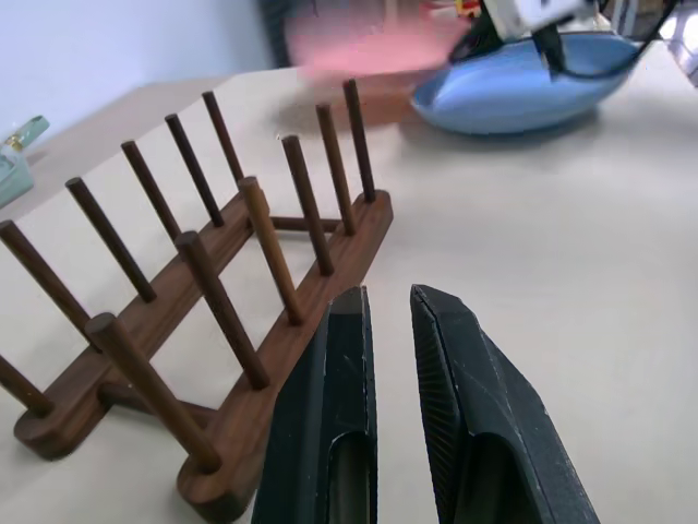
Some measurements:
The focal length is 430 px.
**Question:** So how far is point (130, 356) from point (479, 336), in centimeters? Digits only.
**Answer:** 11.4

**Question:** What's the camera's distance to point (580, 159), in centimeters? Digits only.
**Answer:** 31.5

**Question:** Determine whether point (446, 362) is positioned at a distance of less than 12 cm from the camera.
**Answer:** yes

